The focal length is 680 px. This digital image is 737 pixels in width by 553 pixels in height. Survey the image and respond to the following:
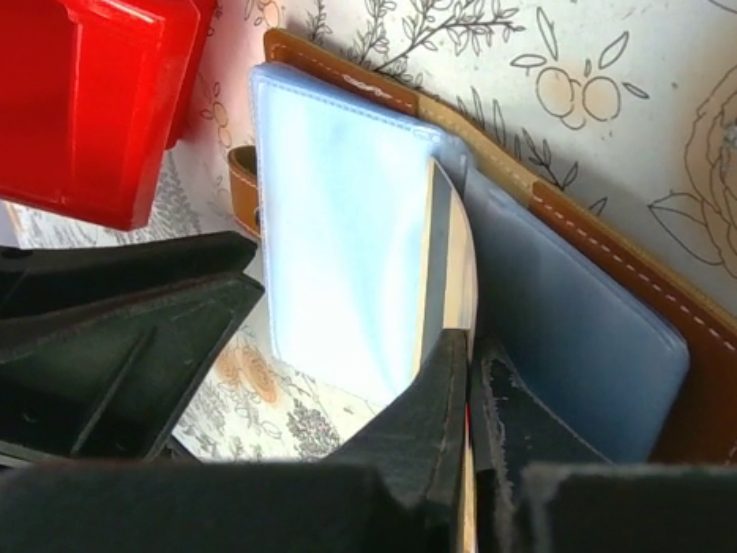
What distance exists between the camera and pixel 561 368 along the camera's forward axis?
5.40 inches

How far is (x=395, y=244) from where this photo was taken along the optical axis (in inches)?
6.65

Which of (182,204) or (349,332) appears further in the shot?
(182,204)

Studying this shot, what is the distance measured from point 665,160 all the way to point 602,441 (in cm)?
5.9

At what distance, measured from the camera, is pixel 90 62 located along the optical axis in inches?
7.80

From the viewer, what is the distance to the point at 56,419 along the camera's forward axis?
0.782 ft

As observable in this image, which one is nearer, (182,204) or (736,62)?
(736,62)

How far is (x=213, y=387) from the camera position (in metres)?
0.37

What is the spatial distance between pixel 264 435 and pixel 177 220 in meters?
0.11

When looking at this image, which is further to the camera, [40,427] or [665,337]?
[40,427]

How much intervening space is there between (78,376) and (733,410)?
0.20 m

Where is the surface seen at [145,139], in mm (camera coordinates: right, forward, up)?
(-67, 222, 42)

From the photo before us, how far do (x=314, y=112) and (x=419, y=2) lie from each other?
0.04 meters

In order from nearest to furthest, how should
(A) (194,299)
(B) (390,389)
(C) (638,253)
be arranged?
(C) (638,253), (B) (390,389), (A) (194,299)

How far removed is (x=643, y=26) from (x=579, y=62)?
1.4 centimetres

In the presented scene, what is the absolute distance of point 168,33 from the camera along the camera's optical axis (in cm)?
18.0

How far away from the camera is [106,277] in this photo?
10.03 inches

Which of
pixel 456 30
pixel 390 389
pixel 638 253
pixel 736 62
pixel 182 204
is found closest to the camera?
pixel 736 62

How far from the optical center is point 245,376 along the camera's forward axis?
0.33m

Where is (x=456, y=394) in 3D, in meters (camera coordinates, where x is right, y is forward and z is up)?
(0.013, 0.102, -0.018)

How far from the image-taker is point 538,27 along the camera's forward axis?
12.2 cm

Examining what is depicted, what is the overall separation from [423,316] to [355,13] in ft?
0.25

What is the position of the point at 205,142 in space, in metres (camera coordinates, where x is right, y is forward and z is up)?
(-0.059, 0.264, 0.050)
